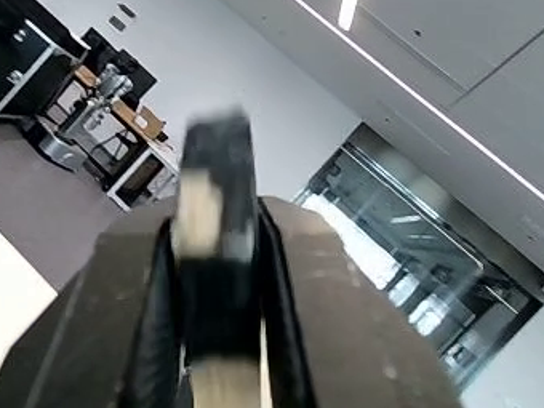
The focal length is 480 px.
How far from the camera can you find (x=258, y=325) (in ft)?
0.26

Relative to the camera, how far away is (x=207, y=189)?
0.08 metres

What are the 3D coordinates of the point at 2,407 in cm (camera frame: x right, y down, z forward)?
(-3.0, 2.3, 5.2)

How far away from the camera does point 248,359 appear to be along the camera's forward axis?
0.08 m

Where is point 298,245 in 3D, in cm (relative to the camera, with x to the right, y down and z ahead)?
(0.4, 0.6, 7.5)

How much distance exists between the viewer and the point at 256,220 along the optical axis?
78mm

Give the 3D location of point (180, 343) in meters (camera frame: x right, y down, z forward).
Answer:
(-0.015, 0.023, 0.079)

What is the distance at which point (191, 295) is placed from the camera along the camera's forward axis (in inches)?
2.97

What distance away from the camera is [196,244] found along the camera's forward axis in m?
0.07

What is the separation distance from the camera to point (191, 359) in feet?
0.27

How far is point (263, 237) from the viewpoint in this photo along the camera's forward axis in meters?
0.08

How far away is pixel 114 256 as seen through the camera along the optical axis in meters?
0.07
